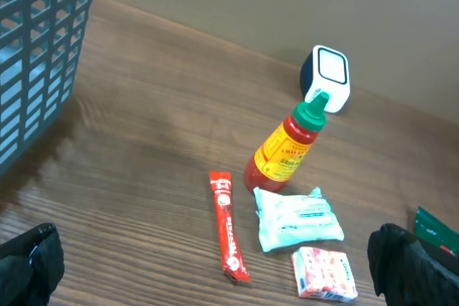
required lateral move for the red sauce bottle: Right.
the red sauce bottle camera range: 43.4 centimeters.
